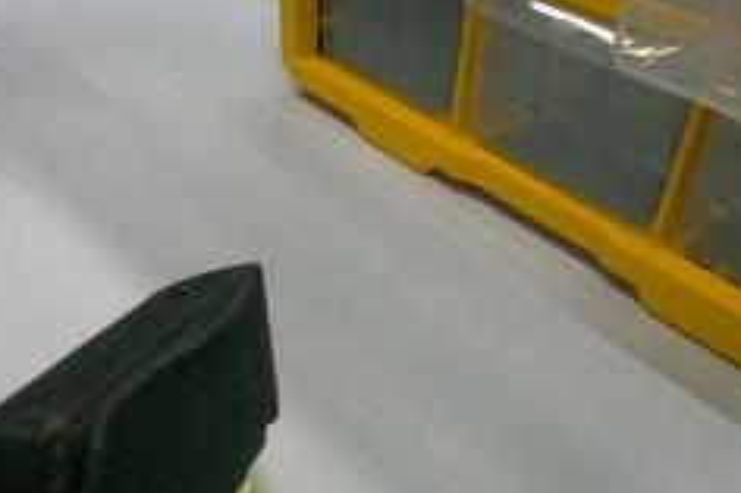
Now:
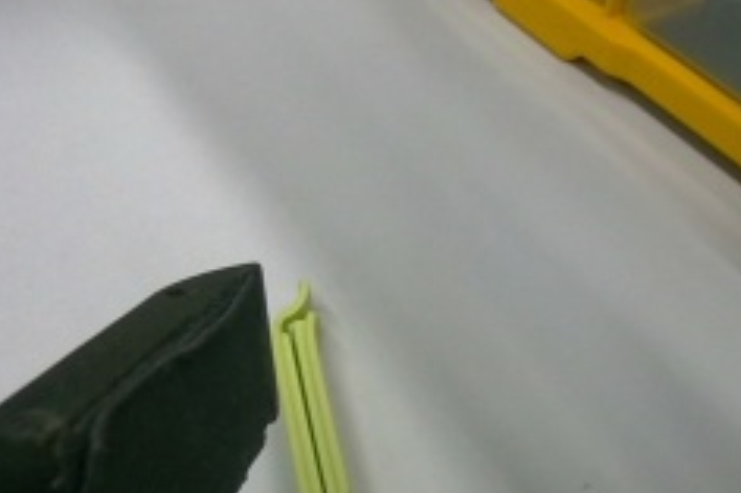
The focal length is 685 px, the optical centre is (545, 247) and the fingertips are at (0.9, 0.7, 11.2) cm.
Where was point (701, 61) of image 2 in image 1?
[530, 163]
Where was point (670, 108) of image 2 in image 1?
[508, 200]
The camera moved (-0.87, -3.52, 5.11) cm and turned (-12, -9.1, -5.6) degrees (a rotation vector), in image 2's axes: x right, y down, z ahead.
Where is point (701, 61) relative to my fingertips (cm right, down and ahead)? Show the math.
In image 1: (530, 163)
Lens distortion: small
Without the rotation = (530, 163) rotated by (12, 9.1, 5.6) degrees = (658, 14)
Disparity in y = 14 − 61 = -47 px
Pixels from centre = 14 − 247 = -233 px
Depth = (focal length × move down − pixels from centre × move ahead) ÷ disparity = (685 × (-3.52) − (-233) × 5.11) ÷ (-47) = (-2411.2 − (-1190.63)) ÷ (-47) = -1220.57 ÷ (-47) = 26.0 cm
Right of the camera = (x − centre x) × depth ÷ focal length = (701 − 545) × 26.0 ÷ 685 = 5.9 cm
Down from the camera = (y − centre y) × depth ÷ focal length = (61 − 247) × 26.0 ÷ 685 = -7.1 cm
From the fingertips = (right, down, depth) − fingertips = (5.9, -7.1, 26.0) − (0.9, 0.7, 11.2) = (5.0, -7.8, 14.8) cm
Between the fingers? no
